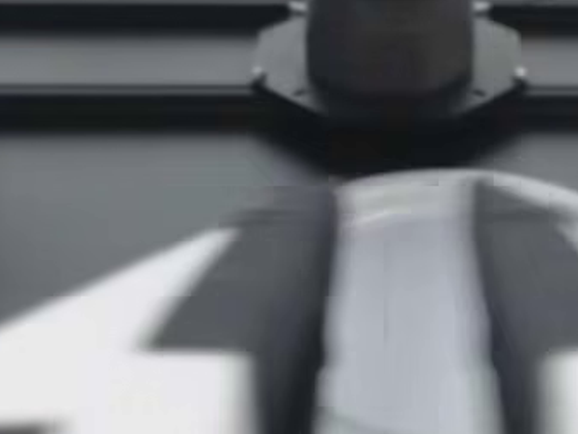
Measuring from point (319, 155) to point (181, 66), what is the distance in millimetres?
179

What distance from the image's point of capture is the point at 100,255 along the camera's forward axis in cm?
65.7

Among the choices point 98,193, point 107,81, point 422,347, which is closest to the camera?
point 422,347

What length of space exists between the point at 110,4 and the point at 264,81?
0.217 meters

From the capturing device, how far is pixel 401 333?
0.575 m

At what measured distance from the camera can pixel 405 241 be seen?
0.636 m

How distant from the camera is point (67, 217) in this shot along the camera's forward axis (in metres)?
0.692

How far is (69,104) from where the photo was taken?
80.4 centimetres

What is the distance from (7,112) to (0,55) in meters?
0.103

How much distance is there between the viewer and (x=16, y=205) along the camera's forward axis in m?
0.707

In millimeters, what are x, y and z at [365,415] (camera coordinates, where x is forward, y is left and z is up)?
(512, -35, -92)

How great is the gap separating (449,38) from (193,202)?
8.15 inches

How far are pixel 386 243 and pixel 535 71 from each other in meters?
0.256

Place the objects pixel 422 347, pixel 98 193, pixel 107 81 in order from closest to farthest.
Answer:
pixel 422 347 < pixel 98 193 < pixel 107 81

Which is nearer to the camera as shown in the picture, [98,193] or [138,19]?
[98,193]

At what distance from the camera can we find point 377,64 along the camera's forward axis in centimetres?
74.4

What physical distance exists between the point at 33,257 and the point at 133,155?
0.394ft

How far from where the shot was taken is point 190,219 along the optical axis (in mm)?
682

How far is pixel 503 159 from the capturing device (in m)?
0.718

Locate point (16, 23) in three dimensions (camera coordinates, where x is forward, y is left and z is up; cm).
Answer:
(94.4, 22.7, 16.3)

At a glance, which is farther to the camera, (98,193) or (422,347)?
(98,193)

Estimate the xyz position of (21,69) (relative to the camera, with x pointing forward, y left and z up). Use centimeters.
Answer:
(87.0, 20.5, 11.4)

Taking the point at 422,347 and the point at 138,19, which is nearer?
the point at 422,347
